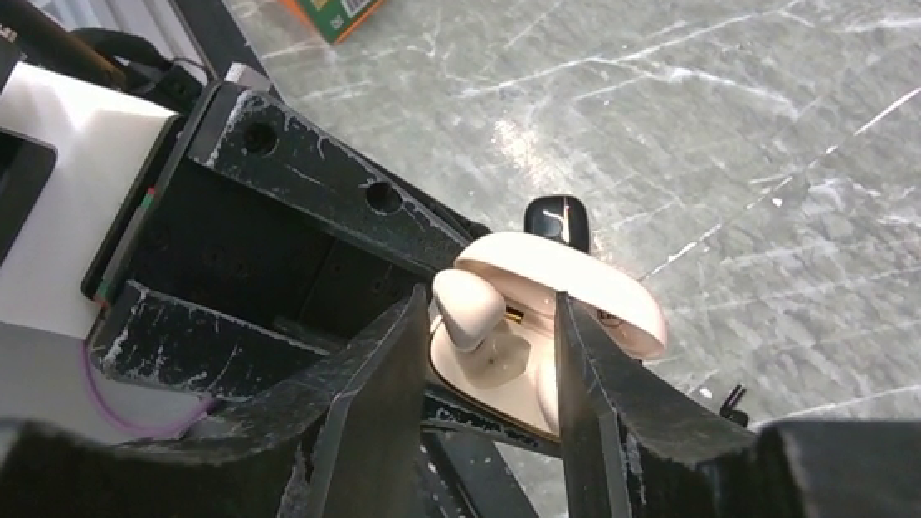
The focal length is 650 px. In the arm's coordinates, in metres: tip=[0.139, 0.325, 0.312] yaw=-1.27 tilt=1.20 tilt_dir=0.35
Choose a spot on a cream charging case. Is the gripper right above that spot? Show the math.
Cream charging case: pixel (508, 376)
Spot straight below the gripper: (488, 311)
Gap right in the picture ≈ 0.002 m
Gap up in the picture ≈ -0.012 m
Picture right, in the arm's axes = (cos(yaw), sin(yaw)) = (cos(-1.27), sin(-1.27)) = (0.296, -0.955)
Picture up, in the arm's axes = (-sin(yaw), cos(yaw)) = (0.955, 0.296)
Move = gap right * picture right + gap up * picture up = 0.002 * (0.296, -0.955) + (-0.012) * (0.955, 0.296) = (-0.011, -0.005) m
New position = tip + move = (0.139, 0.325) + (-0.011, -0.005) = (0.128, 0.320) m
Distance to move = sqrt((-0.011)^2 + (-0.005)^2) = 0.012 m
Lined up (within 0.02 m)? 0.012 < 0.02, so yes
